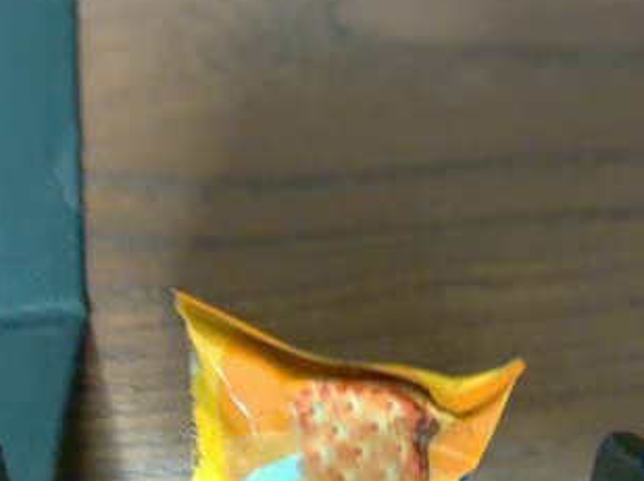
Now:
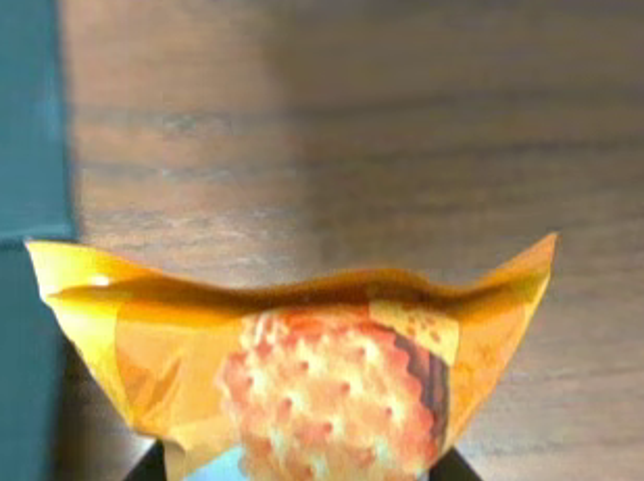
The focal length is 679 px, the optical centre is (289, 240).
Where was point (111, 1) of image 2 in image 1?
[133, 61]
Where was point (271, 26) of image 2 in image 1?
[304, 85]
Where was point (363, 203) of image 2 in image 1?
[407, 276]
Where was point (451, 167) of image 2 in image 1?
[505, 236]
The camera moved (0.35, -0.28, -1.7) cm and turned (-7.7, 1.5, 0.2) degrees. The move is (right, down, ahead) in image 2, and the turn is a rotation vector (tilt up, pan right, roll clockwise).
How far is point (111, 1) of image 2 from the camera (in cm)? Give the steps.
Match in image 1: (133, 61)
Lens distortion: small
Corrected for the turn = (133, 61) rotated by (7.7, -1.5, -0.2) degrees = (106, -42)
Parallax in y = -42 − 1 = -43 px
Pixels from centre = -42 − 240 = -282 px
Depth = (focal length × move down − pixels from centre × move ahead) / parallax = (679 × (-0.28) − (-282) × (-1.7)) / (-43) = (-190.12 − 479.4) / (-43) = -669.52 / (-43) = 15.6 cm
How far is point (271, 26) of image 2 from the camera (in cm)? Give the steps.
Match in image 1: (304, 85)
Lens distortion: small
Corrected for the turn = (304, 85) rotated by (7.7, -1.5, -0.2) degrees = (286, -15)
Parallax in y = -15 − 26 = -41 px
Pixels from centre = -15 − 240 = -255 px
Depth = (focal length × move down − pixels from centre × move ahead) / parallax = (679 × (-0.28) − (-255) × (-1.7)) / (-41) = (-190.12 − 433.5) / (-41) = -623.62 / (-41) = 15.2 cm
